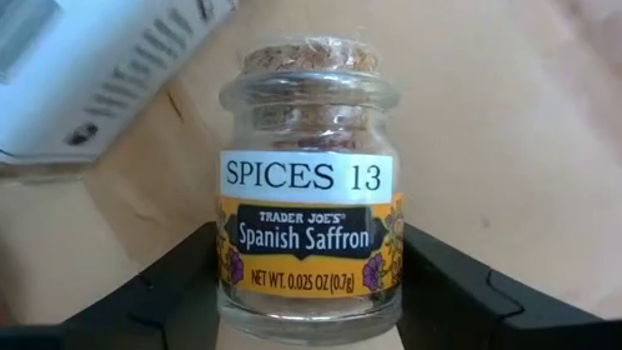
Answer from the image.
what length is the small spice jar at <311, 219>
Give it in metres. Number only.
0.058

From where this photo was taken, how far away is the small spice jar at <311, 219>? Give it in metres. Number only.
0.075

How wide is the small spice jar at <311, 219>, so I know how far to open the claw? Give it in metres. Number only.
0.036

